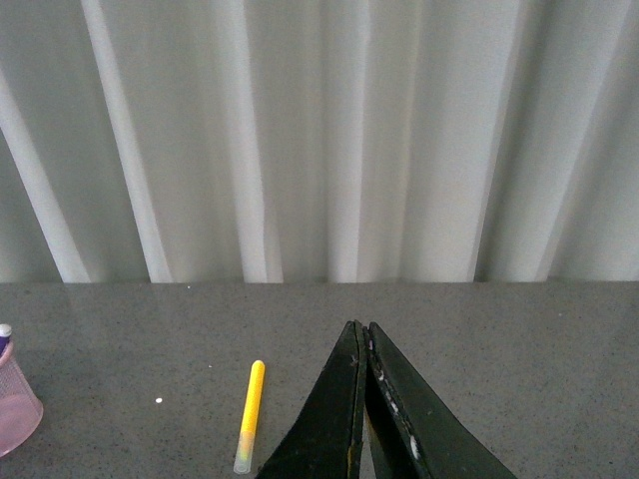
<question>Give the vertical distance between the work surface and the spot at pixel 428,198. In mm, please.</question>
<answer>135</answer>
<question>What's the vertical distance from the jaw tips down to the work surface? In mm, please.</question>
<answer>298</answer>
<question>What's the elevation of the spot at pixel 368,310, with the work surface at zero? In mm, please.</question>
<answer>0</answer>
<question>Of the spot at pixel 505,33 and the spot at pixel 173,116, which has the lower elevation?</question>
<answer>spot at pixel 173,116</answer>
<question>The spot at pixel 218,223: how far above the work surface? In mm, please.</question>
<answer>85</answer>
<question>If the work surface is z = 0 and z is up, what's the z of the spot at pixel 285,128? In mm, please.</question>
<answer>242</answer>
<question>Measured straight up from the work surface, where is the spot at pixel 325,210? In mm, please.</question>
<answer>109</answer>
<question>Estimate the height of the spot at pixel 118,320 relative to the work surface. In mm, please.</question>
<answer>0</answer>
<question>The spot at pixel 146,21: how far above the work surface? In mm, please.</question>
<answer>376</answer>
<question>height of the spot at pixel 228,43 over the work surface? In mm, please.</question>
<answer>350</answer>
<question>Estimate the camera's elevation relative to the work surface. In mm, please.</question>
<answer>366</answer>
